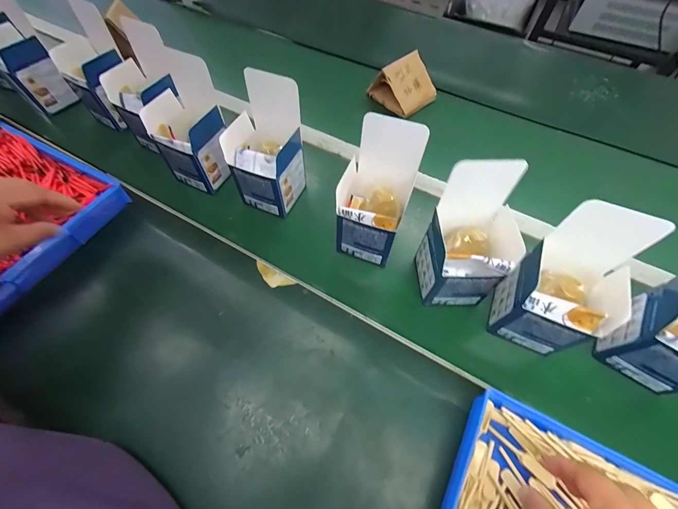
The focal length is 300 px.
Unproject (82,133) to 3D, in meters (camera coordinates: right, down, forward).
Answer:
(-0.523, -0.247, 0.613)

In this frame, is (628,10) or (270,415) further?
(628,10)

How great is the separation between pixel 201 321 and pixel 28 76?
0.527 m

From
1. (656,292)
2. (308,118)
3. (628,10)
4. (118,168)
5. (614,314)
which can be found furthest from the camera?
(628,10)

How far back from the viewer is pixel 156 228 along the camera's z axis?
463 millimetres

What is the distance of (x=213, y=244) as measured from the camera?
1.492 ft

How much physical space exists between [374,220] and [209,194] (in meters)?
0.301

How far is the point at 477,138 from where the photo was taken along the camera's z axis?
65.0 centimetres

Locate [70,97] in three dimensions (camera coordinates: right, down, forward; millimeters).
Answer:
(-480, -280, 538)

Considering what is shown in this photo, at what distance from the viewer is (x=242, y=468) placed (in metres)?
0.326

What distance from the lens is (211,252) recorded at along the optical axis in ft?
1.467

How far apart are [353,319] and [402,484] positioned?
186 mm

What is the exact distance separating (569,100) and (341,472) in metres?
0.835

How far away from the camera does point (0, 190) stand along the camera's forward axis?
0.302 m

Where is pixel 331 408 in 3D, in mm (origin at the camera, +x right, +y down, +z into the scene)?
(-10, 185, 362)

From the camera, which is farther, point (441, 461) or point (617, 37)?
point (617, 37)

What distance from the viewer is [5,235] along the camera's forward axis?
311mm

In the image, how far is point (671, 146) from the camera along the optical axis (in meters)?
0.596

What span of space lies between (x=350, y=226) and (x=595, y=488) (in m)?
0.330

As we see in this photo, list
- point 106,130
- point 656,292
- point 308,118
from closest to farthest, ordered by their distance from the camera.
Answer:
point 656,292
point 106,130
point 308,118

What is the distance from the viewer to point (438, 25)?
0.785 metres

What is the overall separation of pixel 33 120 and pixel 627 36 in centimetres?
230.1

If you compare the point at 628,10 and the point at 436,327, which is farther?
the point at 628,10
